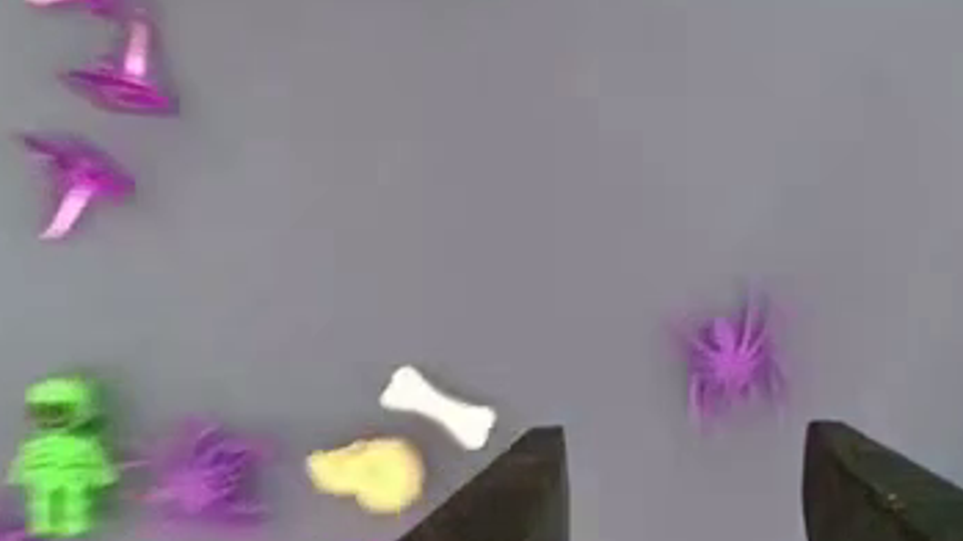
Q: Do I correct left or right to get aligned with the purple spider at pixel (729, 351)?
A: right
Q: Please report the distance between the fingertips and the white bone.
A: approximately 11 cm
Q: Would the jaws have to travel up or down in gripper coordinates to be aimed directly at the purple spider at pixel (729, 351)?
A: down
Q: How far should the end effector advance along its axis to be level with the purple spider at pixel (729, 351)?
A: approximately 9 cm
